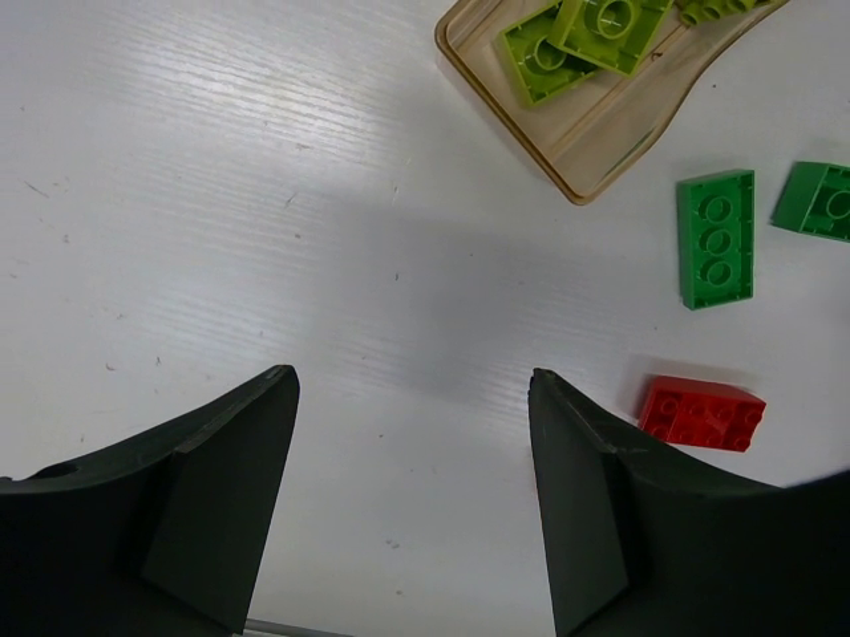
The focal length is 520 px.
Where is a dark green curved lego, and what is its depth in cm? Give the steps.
Position in the image: (719, 202)
Edges: (715, 175), (715, 304)
Size in the image = 304 − 175 = 129 px
Actual size ≈ 6.5 cm
Distance from the camera = focal length × actual size ÷ size in the image = 520 × 6.5 ÷ 129 = 26.2 cm
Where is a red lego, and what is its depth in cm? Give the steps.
Position in the image: (685, 412)
Edges: (645, 406), (759, 421)
Size in the image = √((759 − 645)² + (421 − 406)²) = 115 px
Actual size ≈ 6.4 cm
Distance from the camera = focal length × actual size ÷ size in the image = 520 × 6.4 ÷ 115 = 28.9 cm
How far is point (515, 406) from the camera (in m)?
0.29
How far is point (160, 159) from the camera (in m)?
0.24
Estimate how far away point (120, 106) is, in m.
0.23
